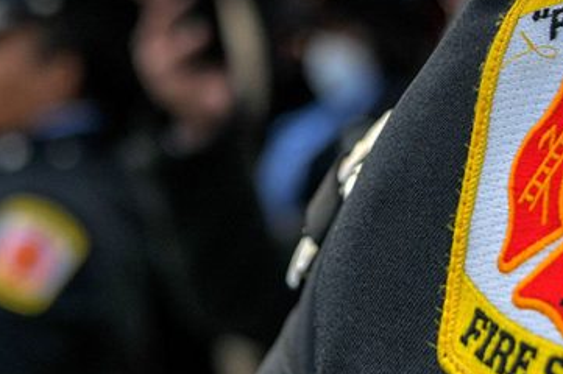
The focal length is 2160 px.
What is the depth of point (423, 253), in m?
1.018
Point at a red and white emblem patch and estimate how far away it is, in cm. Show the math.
Position in the image: (28, 254)
Opposite edges: (0, 304), (58, 204)
Span in the image = √((58 - 0)² + (304 - 204)²) = 116 px
Actual span ≈ 11.1 cm
Depth = focal length × actual span / span in the image = 2160 × 11.1 / 116 = 206.7 cm
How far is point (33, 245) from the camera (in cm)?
209.2
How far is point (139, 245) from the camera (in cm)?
217.7
